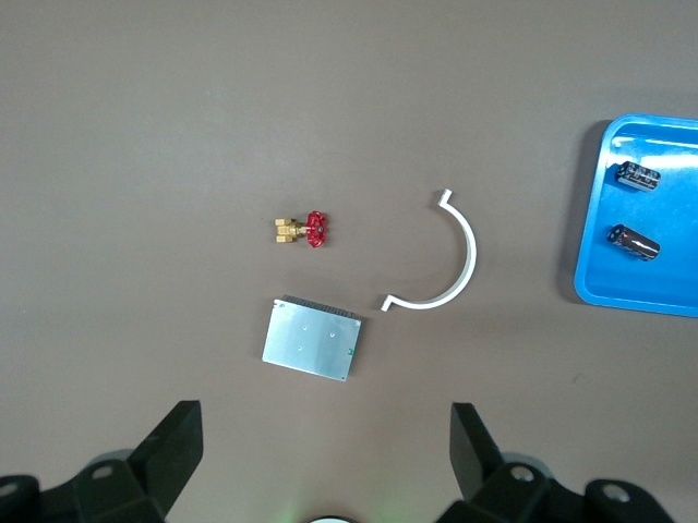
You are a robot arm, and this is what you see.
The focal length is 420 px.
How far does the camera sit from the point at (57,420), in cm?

about 70.7 cm

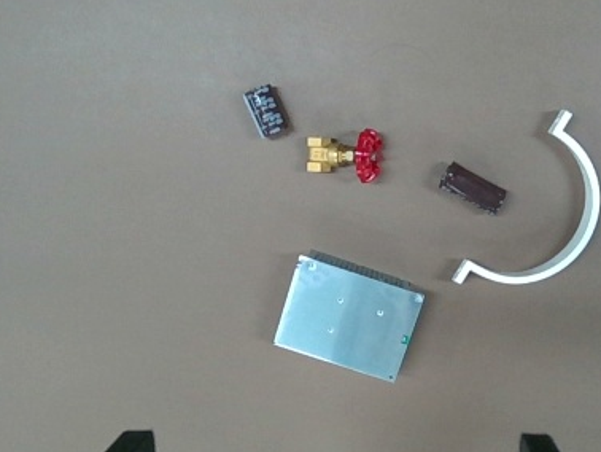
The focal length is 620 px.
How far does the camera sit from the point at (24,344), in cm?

about 72.2 cm

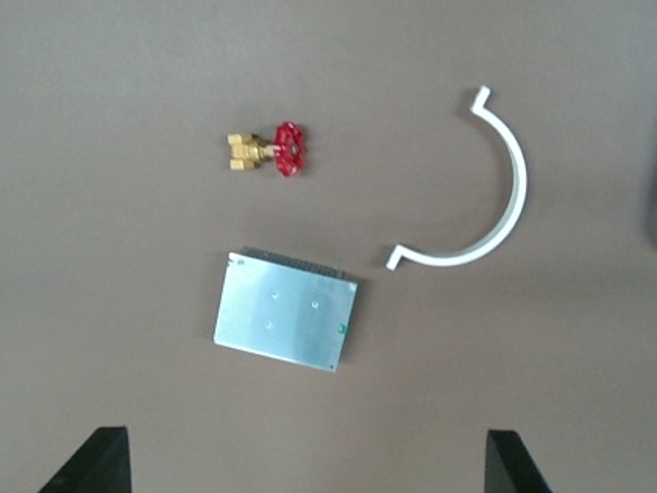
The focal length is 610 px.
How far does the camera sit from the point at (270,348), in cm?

about 62.2 cm

